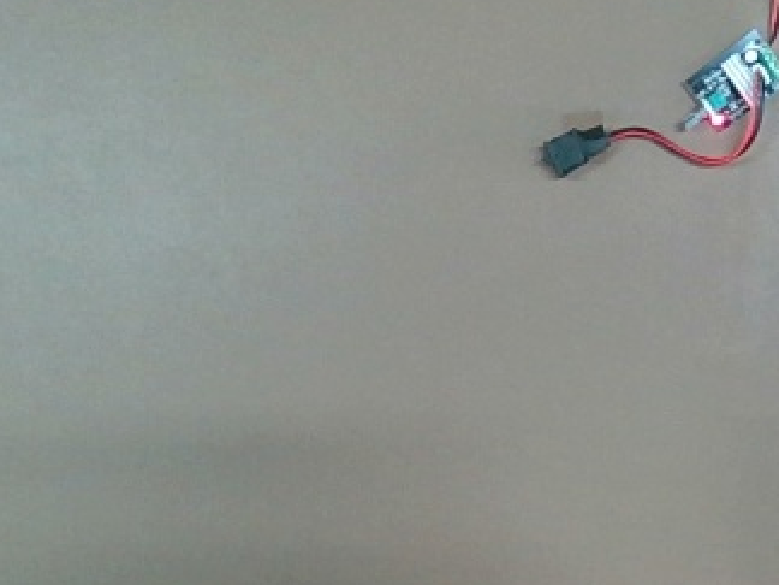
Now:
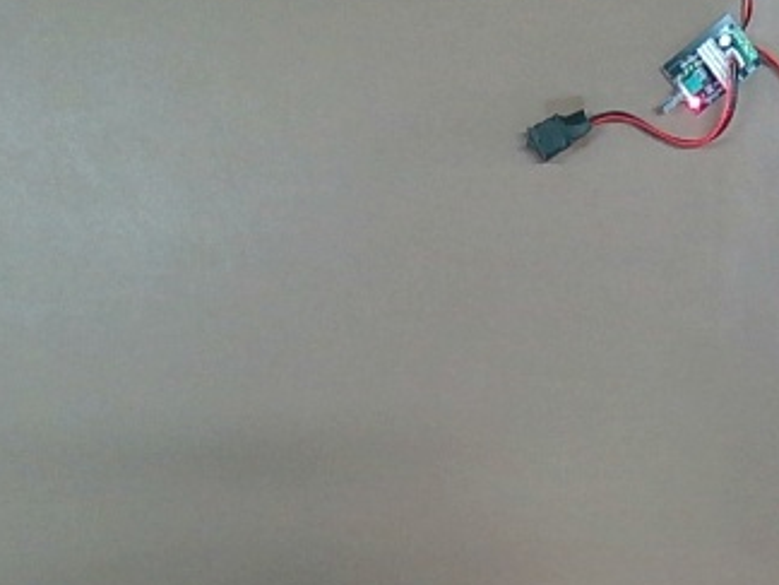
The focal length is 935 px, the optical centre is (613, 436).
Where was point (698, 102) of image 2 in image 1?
[721, 119]
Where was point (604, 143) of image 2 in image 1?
[623, 159]
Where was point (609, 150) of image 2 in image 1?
[628, 167]
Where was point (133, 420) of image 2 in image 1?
[126, 436]
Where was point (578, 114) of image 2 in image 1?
[596, 129]
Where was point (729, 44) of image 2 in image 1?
[755, 60]
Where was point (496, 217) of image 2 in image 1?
[509, 234]
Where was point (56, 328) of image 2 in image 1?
[48, 340]
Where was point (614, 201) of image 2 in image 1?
[632, 219]
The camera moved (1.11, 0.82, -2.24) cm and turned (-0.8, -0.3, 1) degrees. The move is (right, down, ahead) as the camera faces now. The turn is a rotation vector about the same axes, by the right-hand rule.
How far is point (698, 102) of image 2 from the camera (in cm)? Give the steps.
Same point in image 1: (721, 119)
Lens distortion: small
Corrected for the turn = (721, 119) rotated by (0.8, 0.3, -1) degrees = (721, 102)
Parallax in x = 721 - 698 = 23 px
Pixels from centre = 721 - 613 = 108 px
Depth = (focal length * move right - pixels from centre * move ahead) / parallax = (935 * 1.11 - 108 * (-2.24)) / 23 = (1037.85 - (-241.92)) / 23 = 1279.77 / 23 = 55.6 cm
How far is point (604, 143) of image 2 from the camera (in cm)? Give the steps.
Same point in image 1: (623, 159)
Lens distortion: small
Corrected for the turn = (623, 159) rotated by (0.8, 0.3, -1) degrees = (623, 145)
Parallax in x = 623 - 604 = 19 px
Pixels from centre = 623 - 613 = 10 px
Depth = (focal length * move right - pixels from centre * move ahead) / parallax = (935 * 1.11 - 10 * (-2.24)) / 19 = (1037.85 - (-22.4)) / 19 = 1060.25 / 19 = 55.8 cm
